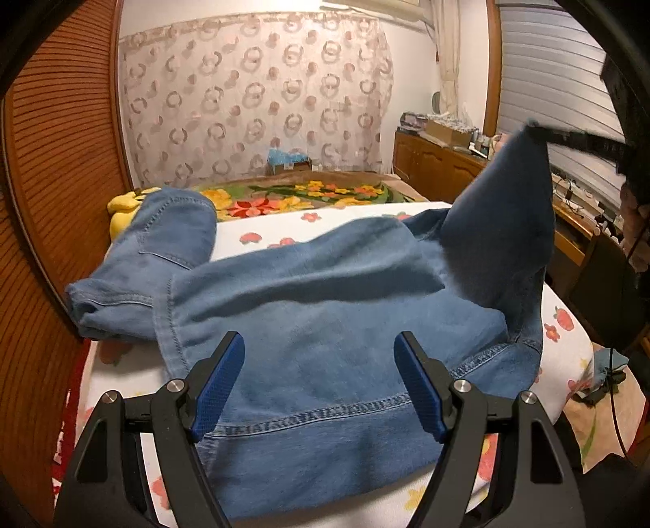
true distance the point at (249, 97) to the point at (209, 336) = 1.8m
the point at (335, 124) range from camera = 1.7m
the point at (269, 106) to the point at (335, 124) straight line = 0.5m
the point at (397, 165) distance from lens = 1.9m
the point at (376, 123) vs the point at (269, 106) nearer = The point at (269, 106)
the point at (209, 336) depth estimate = 0.2m
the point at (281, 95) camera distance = 1.5m
